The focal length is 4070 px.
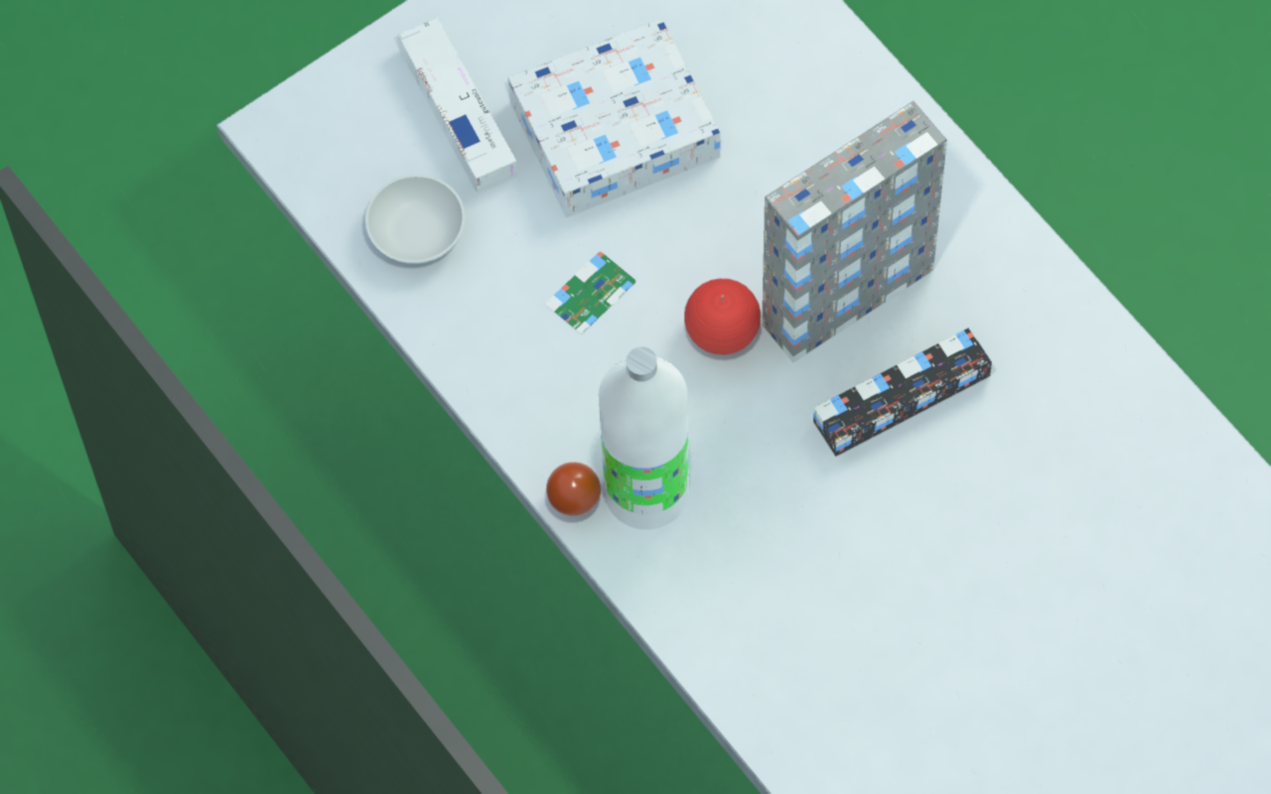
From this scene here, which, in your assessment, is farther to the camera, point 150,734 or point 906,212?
point 150,734

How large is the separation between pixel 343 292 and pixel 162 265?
237 millimetres

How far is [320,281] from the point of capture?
17.101 ft

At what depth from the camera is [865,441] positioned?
166.94 inches

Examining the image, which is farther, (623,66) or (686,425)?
(623,66)

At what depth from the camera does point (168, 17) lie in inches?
211.95

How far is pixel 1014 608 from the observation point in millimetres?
4159

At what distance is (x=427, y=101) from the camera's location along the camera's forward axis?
442.3cm

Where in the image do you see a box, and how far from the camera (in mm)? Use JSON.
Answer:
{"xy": [458, 105], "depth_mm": 4380}

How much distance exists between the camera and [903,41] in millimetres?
5347

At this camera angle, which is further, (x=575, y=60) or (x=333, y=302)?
(x=333, y=302)

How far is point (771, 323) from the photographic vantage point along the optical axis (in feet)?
14.004

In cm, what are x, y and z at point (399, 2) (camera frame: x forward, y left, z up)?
(538.7, 31.2, 52.2)

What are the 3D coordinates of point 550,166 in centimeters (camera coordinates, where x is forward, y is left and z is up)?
(432.7, 9.0, 24.5)

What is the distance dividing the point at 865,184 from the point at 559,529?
49.2cm

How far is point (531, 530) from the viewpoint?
199.16 inches

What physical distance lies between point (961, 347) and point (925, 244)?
0.375ft

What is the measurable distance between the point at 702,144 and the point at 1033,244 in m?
0.368
